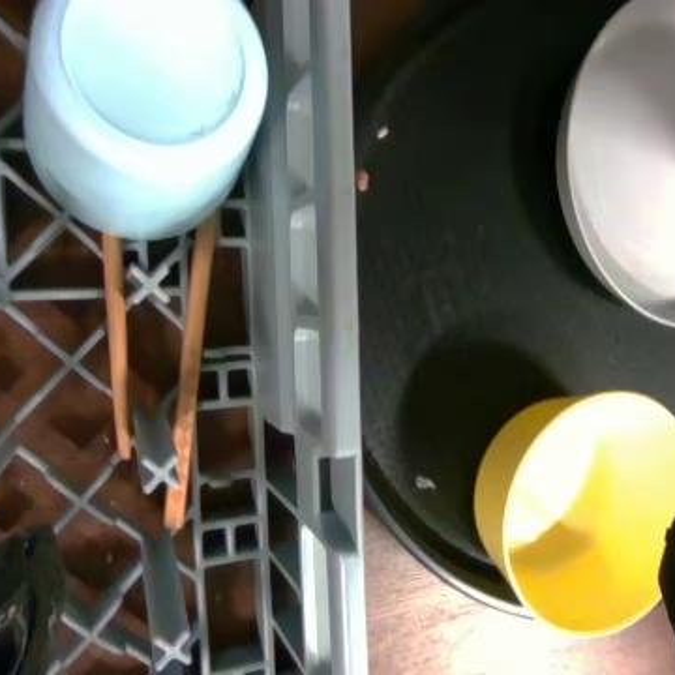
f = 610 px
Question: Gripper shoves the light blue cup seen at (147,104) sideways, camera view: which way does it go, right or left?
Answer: left

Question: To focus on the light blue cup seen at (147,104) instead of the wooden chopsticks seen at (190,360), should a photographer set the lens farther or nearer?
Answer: nearer

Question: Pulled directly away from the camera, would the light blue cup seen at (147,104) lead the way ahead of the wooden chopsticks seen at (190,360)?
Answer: no

